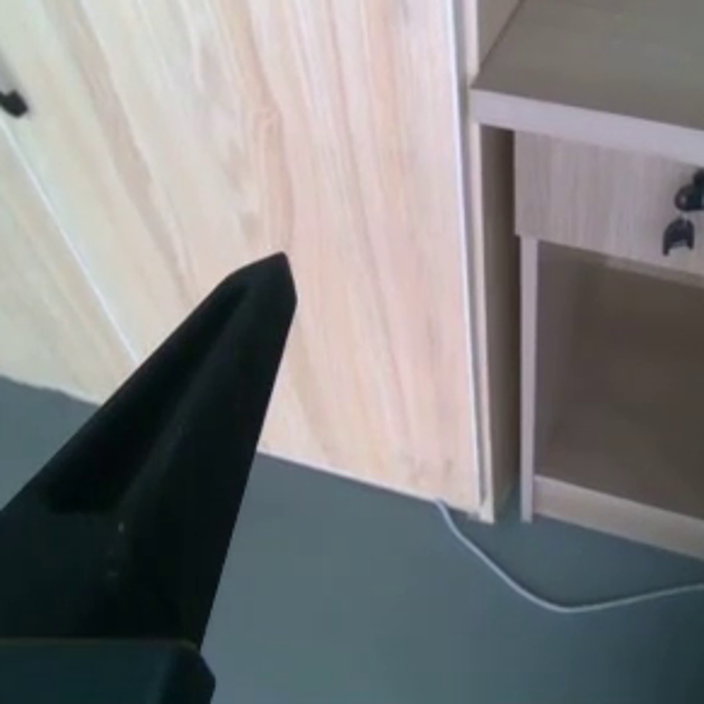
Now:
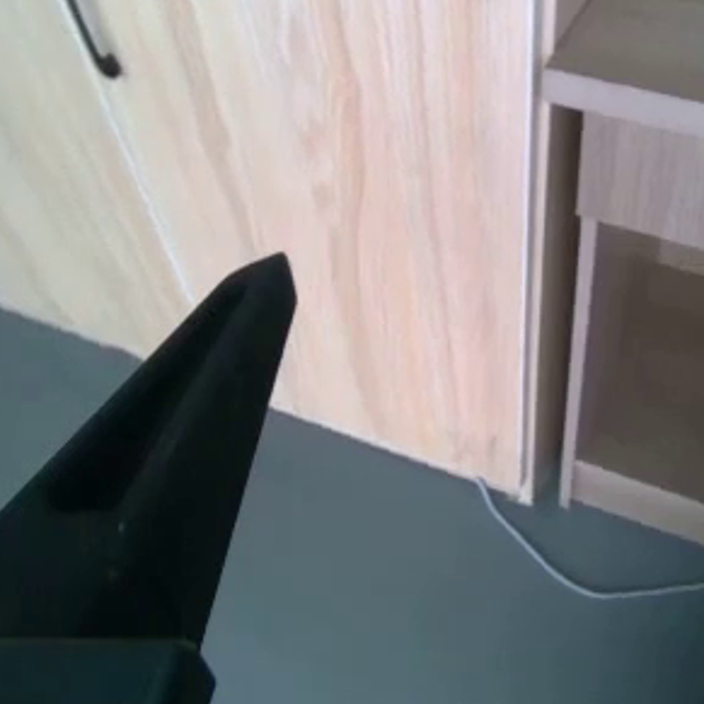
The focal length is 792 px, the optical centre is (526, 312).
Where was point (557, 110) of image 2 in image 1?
[487, 130]
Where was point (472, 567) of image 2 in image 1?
[437, 591]
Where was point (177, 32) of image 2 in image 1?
[84, 66]
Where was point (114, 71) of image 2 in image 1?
[19, 108]
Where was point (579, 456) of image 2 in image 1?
[538, 470]
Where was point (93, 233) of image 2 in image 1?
[15, 275]
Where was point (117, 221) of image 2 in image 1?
[39, 262]
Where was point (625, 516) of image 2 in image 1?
[588, 527]
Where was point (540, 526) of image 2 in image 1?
[504, 543]
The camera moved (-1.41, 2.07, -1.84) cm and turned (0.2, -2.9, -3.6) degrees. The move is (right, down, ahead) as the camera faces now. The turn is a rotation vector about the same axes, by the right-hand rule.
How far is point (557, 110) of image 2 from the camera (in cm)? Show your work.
Same point in image 1: (487, 130)
Lens distortion: small
Corrected for the turn = (487, 130) rotated by (-0.2, 2.9, 3.6) degrees = (539, 132)
Shift in y = 132 - 110 = 22 px
Pixels from centre = 132 - 312 = -180 px
Depth = (focal length · move down - pixels from centre · move ahead) / shift = (792 · 2.07 - (-180) · (-1.84)) / 22 = (1639.44 - 331.2) / 22 = 1308.24 / 22 = 59.5 cm
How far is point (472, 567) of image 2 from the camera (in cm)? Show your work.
Same point in image 1: (437, 591)
Lens distortion: small
Corrected for the turn = (437, 591) rotated by (-0.2, 2.9, 3.6) degrees = (460, 588)
Shift in y = 588 - 567 = 21 px
Pixels from centre = 588 - 312 = 276 px
Depth = (focal length · move down - pixels from centre · move ahead) / shift = (792 · 2.07 - 276 · (-1.84)) / 21 = (1639.44 - (-507.84)) / 21 = 2147.28 / 21 = 102.3 cm
